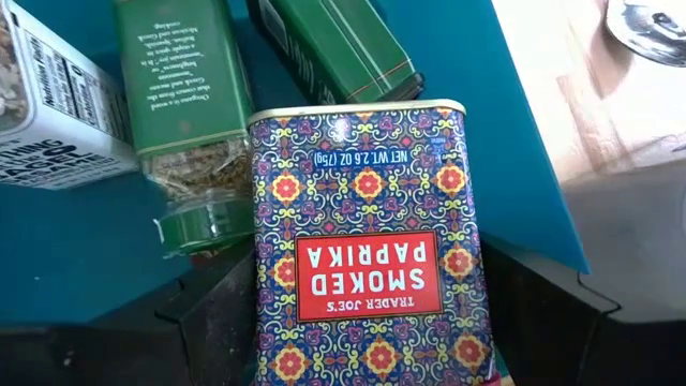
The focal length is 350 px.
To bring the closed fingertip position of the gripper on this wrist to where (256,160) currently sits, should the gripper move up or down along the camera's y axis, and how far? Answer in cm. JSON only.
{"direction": "up", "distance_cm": 2.7}

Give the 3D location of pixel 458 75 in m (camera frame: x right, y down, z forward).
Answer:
(0.048, -0.048, 0.145)

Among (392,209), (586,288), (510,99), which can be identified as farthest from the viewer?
(510,99)

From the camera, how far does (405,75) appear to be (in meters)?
0.125

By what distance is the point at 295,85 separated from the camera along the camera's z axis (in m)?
0.175

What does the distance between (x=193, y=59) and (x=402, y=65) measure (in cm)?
7.7

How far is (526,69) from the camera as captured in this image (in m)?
0.195

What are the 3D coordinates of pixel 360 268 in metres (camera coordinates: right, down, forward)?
(0.005, 0.019, 0.086)

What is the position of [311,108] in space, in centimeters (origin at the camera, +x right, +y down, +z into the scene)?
(-0.8, -2.2, 9.3)

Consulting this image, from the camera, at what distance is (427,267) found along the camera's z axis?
8.6cm

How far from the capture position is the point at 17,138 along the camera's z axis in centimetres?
10.2

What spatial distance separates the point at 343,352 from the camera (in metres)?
0.082

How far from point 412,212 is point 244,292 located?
0.150 ft

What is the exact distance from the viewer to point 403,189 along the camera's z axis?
0.295ft

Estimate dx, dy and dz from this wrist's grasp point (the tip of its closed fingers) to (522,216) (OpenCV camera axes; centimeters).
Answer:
(5.7, -0.9, 2.2)

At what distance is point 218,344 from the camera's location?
7.2cm

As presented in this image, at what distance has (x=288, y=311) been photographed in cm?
8.4

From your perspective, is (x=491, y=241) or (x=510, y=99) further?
(x=510, y=99)

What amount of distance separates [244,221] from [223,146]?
0.092 feet

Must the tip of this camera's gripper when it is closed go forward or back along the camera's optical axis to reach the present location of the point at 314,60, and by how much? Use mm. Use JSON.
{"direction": "forward", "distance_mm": 19}

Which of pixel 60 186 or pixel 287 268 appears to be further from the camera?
pixel 60 186

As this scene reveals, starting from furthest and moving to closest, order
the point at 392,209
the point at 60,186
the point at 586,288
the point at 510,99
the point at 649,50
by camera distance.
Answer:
the point at 649,50 > the point at 60,186 > the point at 510,99 > the point at 392,209 > the point at 586,288

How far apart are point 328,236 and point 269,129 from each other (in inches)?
1.26

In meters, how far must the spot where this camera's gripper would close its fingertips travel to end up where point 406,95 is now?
0.058

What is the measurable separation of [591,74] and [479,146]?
0.376ft
